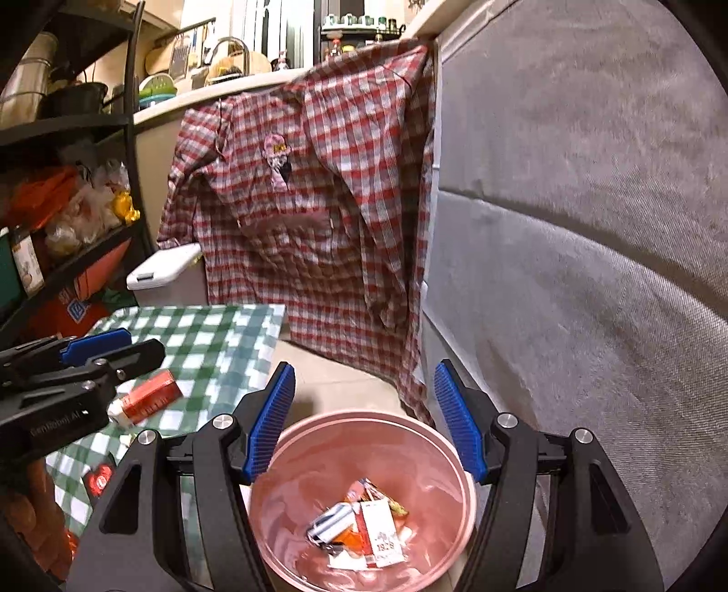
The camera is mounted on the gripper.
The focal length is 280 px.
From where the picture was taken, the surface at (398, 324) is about 57.7 centimeters away.
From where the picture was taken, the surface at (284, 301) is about 82.9 centimeters away.
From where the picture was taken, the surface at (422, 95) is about 35.7 centimeters away.
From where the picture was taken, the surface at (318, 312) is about 78.3 centimeters away.
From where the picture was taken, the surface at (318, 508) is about 38.5 centimeters away.
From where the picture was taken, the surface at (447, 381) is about 10.5 centimeters away.
